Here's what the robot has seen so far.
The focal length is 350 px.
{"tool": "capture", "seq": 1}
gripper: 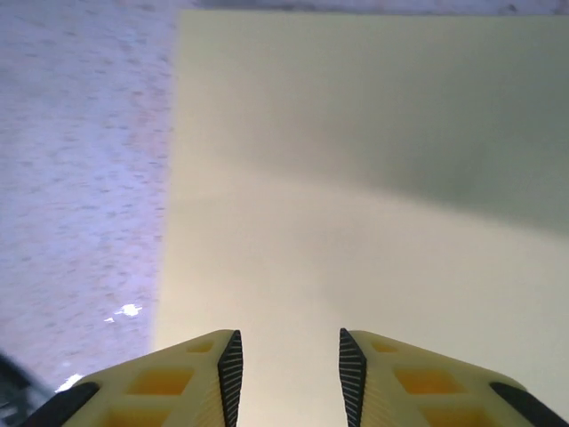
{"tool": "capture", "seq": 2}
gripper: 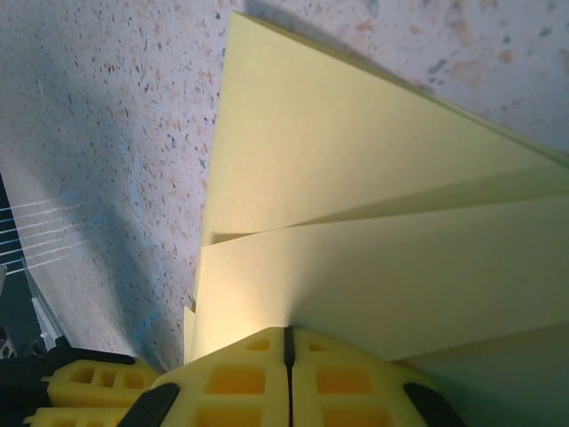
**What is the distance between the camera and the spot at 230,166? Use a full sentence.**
Looking through the camera, the spot at 230,166 is about 9.1 cm away.

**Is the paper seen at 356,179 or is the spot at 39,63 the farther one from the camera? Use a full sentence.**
Ranking the paper seen at 356,179 and the spot at 39,63 by depth, the farther comes out as the spot at 39,63.

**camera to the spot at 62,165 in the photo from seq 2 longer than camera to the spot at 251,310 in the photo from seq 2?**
Yes

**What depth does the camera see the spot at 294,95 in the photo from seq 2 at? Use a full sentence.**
From where the picture was taken, the spot at 294,95 in the photo from seq 2 is about 7.0 cm away.

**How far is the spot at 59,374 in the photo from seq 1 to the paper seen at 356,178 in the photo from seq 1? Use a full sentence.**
distance from the spot at 59,374 in the photo from seq 1 to the paper seen at 356,178 in the photo from seq 1 is roughly 29.4 cm

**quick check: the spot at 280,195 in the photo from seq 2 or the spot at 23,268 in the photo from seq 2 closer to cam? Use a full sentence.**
Of the spot at 280,195 in the photo from seq 2 and the spot at 23,268 in the photo from seq 2, nearest the camera position is the spot at 280,195 in the photo from seq 2.

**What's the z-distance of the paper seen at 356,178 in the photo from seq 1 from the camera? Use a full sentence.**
The paper seen at 356,178 in the photo from seq 1 appears at a camera distance of 14.3 cm.

